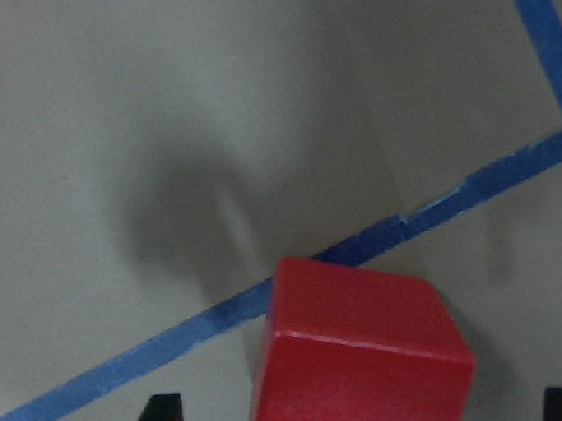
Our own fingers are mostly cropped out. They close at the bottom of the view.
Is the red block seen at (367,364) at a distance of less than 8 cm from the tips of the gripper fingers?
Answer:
Yes.
